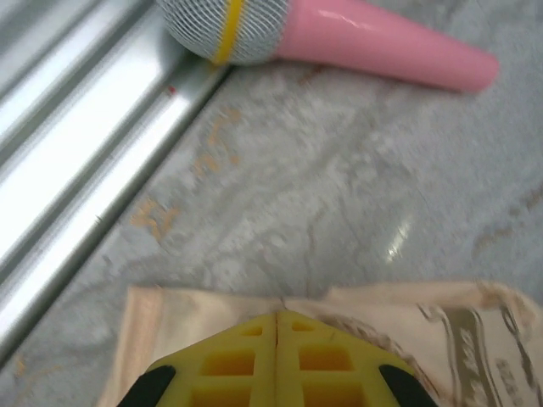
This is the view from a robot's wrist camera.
Question: Along the viewing direction, how far away is the t-shirt at <195, 331>?
Answer: 13.7 cm

Question: the depth at the pink microphone at <382, 42>?
Answer: 15.1 cm

Question: I need to know: is point <323, 192> nearer the camera than point <102, 265> is?
Answer: no

Question: How far does point <199, 64> lie from the point of view of this shot?
Answer: 15.5 cm

Question: Quick one: how much further out is point <370, 63> than point <178, 340>?
Answer: 2.5 cm

Question: What's the depth to point <369, 253>?
Answer: 17.0 cm

Question: What distance separates point <335, 50> from the camera?
Answer: 14.8 cm

